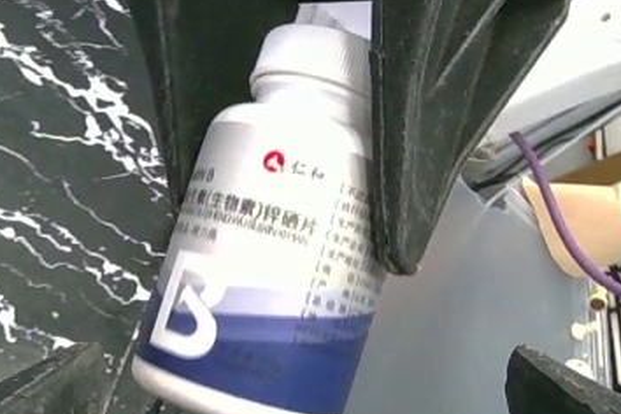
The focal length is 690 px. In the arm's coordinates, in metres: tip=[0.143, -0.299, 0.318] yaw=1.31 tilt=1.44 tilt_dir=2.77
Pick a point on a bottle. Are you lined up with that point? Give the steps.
Bottle: pixel (258, 320)
Where the gripper would land if lowered straight down: (304, 361)
Gap right in the picture ≈ -0.016 m
Gap up in the picture ≈ 0.003 m
Picture right, in the arm's axes = (cos(yaw), sin(yaw)) = (cos(1.31), sin(1.31)) = (0.258, 0.966)
Picture up, in the arm's axes = (-sin(yaw), cos(yaw)) = (-0.966, 0.258)
Move = gap right × picture right + gap up × picture up = -0.016 × (0.258, 0.966) + 0.003 × (-0.966, 0.258) = (-0.007, -0.015) m
Target = tip + move = (0.143, -0.299) + (-0.007, -0.015) = (0.136, -0.314) m
Distance to move = √((-0.007)² + (-0.015)²) = 0.017 m
Lined up (within 0.02 m)? 0.017 < 0.02, so yes
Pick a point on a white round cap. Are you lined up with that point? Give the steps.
White round cap: pixel (328, 53)
Where the gripper would land if lowered straight down: (304, 361)
Gap right in the picture ≈ -0.019 m, ignoring height (the point only appears right of the landing spot because of the viewpoint)
Gap up in the picture ≈ 0.057 m
Picture right, in the arm's axes = (cos(yaw), sin(yaw)) = (cos(1.31), sin(1.31)) = (0.258, 0.966)
Picture up, in the arm's axes = (-sin(yaw), cos(yaw)) = (-0.966, 0.258)
Move = gap right × picture right + gap up × picture up = -0.019 × (0.258, 0.966) + 0.057 × (-0.966, 0.258) = (-0.060, -0.004) m
Target = tip + move = (0.143, -0.299) + (-0.060, -0.004) = (0.083, -0.303) m
Distance to move = √((-0.060)² + (-0.004)²) = 0.060 m
Lined up (within 0.02 m)? 0.060 ≥ 0.02, so no
